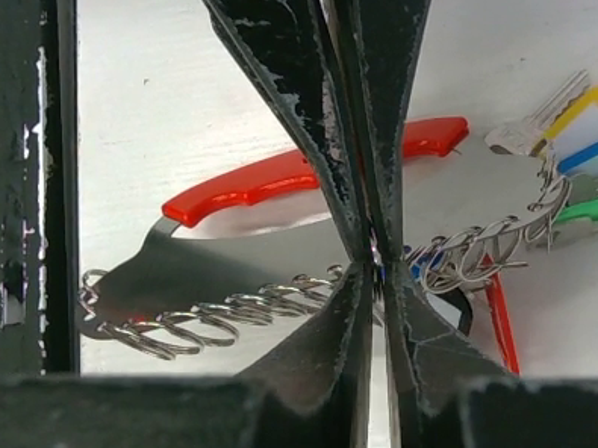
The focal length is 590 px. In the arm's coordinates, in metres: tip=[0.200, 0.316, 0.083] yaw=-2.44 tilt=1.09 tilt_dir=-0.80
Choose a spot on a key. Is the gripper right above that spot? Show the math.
Key: at (586, 186)
Where the gripper would land: (378, 271)
Error right in the picture ≈ 0.067 m
Error up in the picture ≈ 0.036 m
Picture right, in the arm's axes = (cos(yaw), sin(yaw)) = (cos(-2.44), sin(-2.44)) = (-0.764, -0.645)
Picture up, in the arm's axes = (-sin(yaw), cos(yaw)) = (0.645, -0.764)
Move = error right × picture right + error up × picture up = 0.067 × (-0.764, -0.645) + 0.036 × (0.645, -0.764) = (-0.028, -0.071) m
Target = tip + move = (0.200, 0.316) + (-0.028, -0.071) = (0.172, 0.245) m
Length of the move = √((-0.028)² + (-0.071)²) = 0.076 m
Lined up (within 0.02 m)? 0.076 ≥ 0.02, so no
